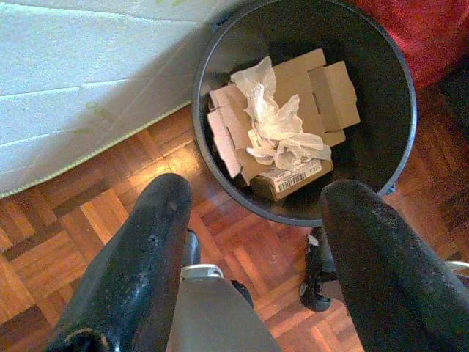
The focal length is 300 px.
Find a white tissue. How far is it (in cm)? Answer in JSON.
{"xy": [277, 125], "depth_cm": 45.9}
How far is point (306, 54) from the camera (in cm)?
44.4
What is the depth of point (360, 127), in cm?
45.9
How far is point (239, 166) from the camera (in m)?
0.47
